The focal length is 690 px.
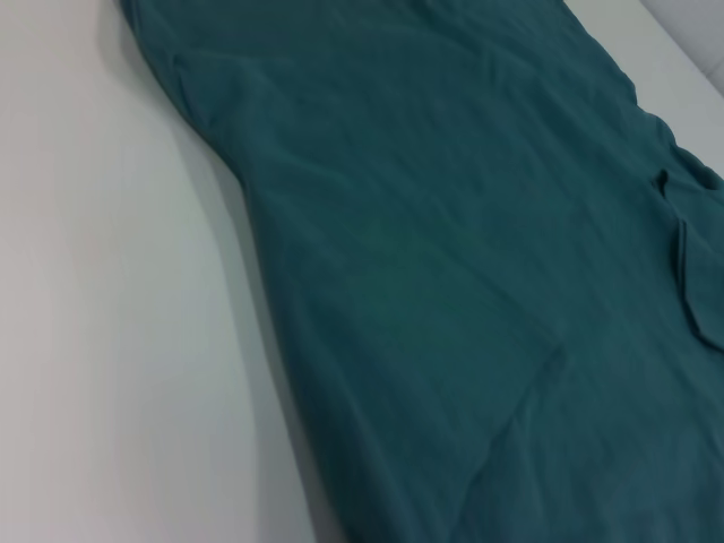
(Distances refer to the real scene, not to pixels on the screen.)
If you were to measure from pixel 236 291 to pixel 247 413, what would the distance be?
0.047 m

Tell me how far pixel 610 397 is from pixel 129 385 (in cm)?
22.2

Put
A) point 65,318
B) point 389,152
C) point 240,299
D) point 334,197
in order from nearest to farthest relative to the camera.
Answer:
point 65,318 < point 240,299 < point 334,197 < point 389,152

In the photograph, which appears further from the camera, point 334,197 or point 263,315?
point 334,197

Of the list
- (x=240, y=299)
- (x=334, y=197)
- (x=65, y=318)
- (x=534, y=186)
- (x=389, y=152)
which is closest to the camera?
(x=65, y=318)

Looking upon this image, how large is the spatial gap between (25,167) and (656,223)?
396 mm

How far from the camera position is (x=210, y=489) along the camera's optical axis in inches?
7.87

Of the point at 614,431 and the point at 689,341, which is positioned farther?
the point at 689,341

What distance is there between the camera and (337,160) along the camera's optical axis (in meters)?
0.319

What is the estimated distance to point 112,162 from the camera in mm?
245

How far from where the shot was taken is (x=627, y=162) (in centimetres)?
50.9

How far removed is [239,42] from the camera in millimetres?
336

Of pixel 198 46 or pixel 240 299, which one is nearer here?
pixel 240 299

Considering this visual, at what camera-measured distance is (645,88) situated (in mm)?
710

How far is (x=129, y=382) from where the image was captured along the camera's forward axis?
0.667ft

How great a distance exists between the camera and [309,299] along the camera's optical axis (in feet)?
0.836

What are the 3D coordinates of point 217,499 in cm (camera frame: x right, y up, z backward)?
(-3.9, -6.4, -19.9)

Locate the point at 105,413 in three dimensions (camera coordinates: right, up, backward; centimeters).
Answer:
(-7.0, -3.9, -19.6)

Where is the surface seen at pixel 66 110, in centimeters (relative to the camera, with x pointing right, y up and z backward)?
(-10.3, 5.9, -24.9)

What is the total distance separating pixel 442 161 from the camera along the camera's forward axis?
0.371 m

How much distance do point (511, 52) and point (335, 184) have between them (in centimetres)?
29.7

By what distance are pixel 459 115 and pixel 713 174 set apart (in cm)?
28.5

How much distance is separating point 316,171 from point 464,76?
0.667 feet
